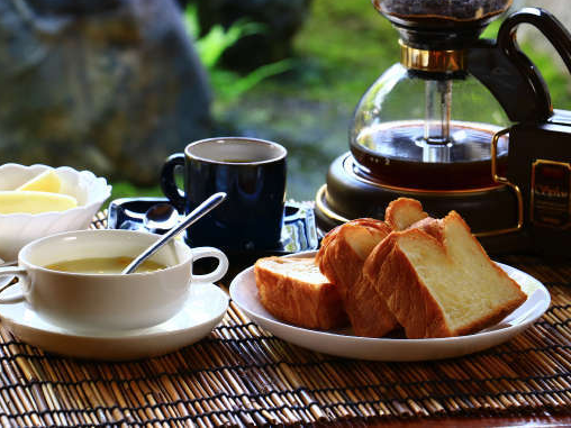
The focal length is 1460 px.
i need the depth for point (440,248)
(Unit: millimetres)
=> ~903 mm
Now determine: the small blue dish or the toast slice @ (441,280), which is farther from the camera?
=> the small blue dish
Say the depth of the scalloped white bowl. (Unit: millimetres)
=> ~987 mm
If I'm looking through this camera, how far away is point (496,174) in millimetres?
=> ~1052 mm
How far is it from the small blue dish @ (288,243) over to the toast slice @ (441,280) in millimetres?
=> ~189 mm
What's the camera's distance to point (118,238) in millimetres?
=> ~933 mm
Camera distance of point (392,346) in millimetres?
=> ~861 mm
How far from the scalloped white bowl @ (10,224) is point (118,238) in millimetres?
=> ~95 mm
